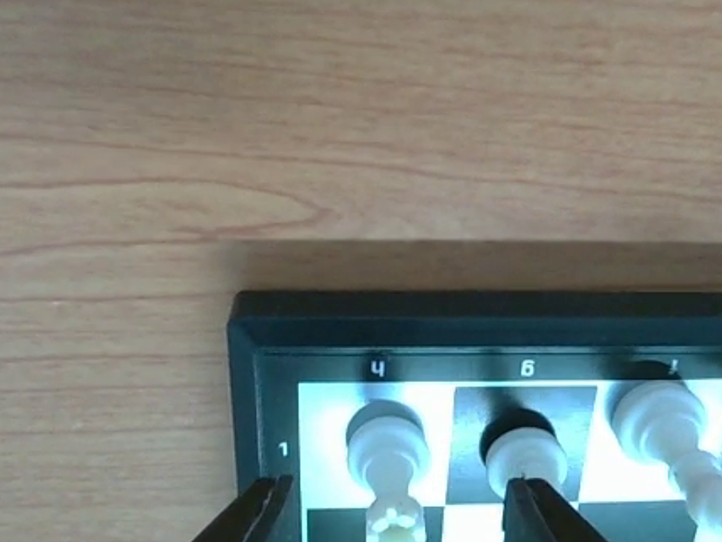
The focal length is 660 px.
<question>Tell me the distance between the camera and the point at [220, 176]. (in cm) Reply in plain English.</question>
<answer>From where the picture was taken, the point at [220, 176] is about 13.8cm away.</answer>
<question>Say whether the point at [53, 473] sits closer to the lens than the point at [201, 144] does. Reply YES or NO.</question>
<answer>NO</answer>
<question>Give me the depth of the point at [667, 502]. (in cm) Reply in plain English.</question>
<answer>The point at [667, 502] appears at a camera distance of 15.1cm.</answer>
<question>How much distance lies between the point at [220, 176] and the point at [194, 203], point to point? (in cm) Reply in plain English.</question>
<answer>In the real scene, the point at [220, 176] and the point at [194, 203] are separated by 0.8cm, point to point.</answer>
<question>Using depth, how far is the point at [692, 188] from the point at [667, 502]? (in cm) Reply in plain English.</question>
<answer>The 3D distance between the point at [692, 188] and the point at [667, 502] comes to 7.4cm.</answer>
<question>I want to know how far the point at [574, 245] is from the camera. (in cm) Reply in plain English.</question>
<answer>The estimated depth of the point at [574, 245] from the camera is 14.5cm.</answer>
